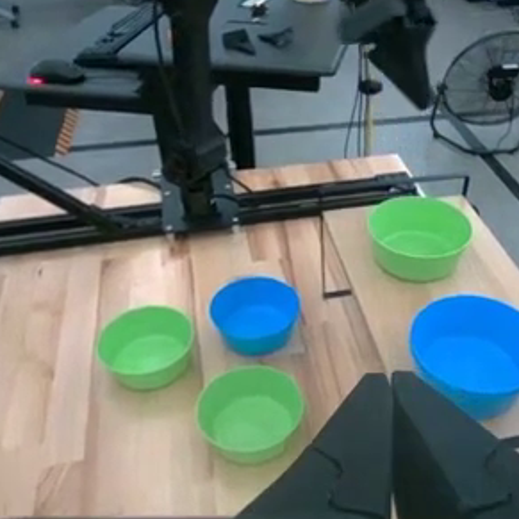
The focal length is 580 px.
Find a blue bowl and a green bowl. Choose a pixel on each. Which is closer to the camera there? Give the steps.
Blue bowl: at (477, 345), depth: about 55.7 cm
Green bowl: at (418, 225), depth: about 70.0 cm
Comparison: 55.7 < 70.0
Closer to the camera: blue bowl
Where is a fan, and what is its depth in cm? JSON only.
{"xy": [496, 86], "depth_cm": 283.3}
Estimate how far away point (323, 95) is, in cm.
344.4
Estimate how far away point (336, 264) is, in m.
0.904
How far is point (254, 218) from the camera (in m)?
0.980
